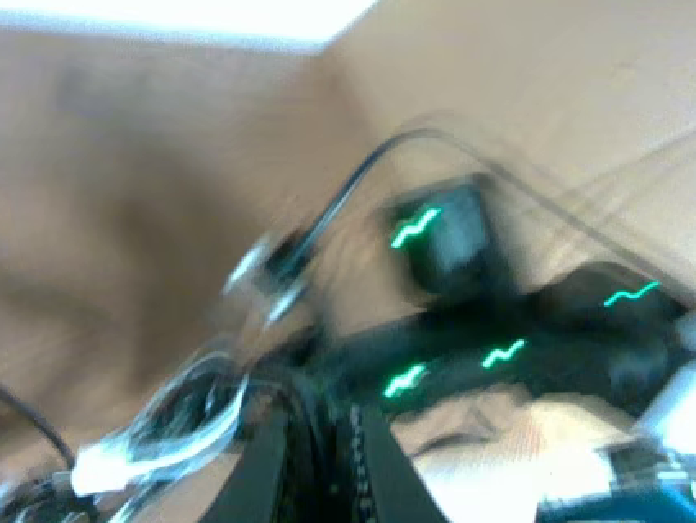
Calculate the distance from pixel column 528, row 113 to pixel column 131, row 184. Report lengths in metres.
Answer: 0.589 m.
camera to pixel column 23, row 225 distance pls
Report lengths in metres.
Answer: 0.367 m.
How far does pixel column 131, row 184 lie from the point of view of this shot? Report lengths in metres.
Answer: 0.460 m.
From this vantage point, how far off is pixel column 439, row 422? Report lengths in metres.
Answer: 0.707 m.
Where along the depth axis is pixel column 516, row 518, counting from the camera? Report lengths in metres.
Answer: 0.761 m.
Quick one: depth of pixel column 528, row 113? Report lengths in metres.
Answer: 0.797 m.
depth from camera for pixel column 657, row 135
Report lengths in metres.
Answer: 0.735 m.
